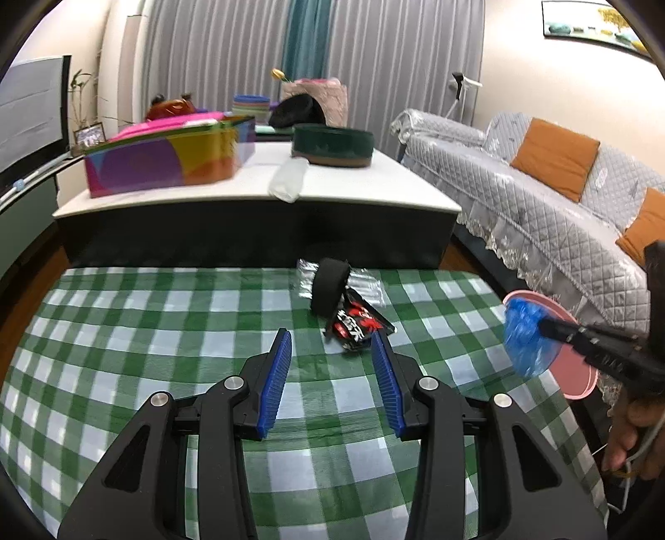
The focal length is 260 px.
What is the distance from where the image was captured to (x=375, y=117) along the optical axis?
183.7 centimetres

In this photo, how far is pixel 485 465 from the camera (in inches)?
1.87

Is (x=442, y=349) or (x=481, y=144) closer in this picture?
(x=442, y=349)

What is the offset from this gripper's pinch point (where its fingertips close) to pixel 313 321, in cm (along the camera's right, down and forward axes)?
(-2.0, 1.7, 12.8)

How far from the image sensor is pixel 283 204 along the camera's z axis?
0.26 m

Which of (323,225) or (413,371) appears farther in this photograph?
(323,225)

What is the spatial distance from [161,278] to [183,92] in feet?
6.80

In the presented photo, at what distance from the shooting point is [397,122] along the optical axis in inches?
60.40

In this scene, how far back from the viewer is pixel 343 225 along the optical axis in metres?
0.29

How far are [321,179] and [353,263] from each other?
11.5 cm

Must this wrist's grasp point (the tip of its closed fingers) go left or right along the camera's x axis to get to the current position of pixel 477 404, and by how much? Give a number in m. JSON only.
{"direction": "right", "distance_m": 0.048}

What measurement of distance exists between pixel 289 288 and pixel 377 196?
14.9cm

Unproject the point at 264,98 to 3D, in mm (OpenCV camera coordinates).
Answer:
(-214, -537, 646)

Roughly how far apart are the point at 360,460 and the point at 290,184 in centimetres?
26.9

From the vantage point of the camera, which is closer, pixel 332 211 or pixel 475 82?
pixel 332 211

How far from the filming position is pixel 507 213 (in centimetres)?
73.5

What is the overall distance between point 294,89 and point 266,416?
836mm

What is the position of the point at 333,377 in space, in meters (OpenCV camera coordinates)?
(0.001, 0.091, 0.207)

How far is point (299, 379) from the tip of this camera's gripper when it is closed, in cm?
9.5

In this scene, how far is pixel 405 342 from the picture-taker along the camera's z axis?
0.25 metres

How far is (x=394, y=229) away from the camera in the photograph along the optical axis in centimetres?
30.1

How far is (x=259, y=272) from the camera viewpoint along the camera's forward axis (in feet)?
0.99

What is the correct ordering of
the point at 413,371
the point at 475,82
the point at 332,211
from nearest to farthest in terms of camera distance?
the point at 413,371, the point at 332,211, the point at 475,82

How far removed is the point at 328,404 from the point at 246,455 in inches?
3.05

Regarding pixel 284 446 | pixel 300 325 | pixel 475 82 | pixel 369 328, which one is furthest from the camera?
pixel 475 82

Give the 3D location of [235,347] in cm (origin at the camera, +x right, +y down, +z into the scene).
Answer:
(-9.0, 7.1, 21.8)

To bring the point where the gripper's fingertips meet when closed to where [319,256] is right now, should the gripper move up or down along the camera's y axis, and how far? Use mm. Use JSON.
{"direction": "up", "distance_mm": 52}
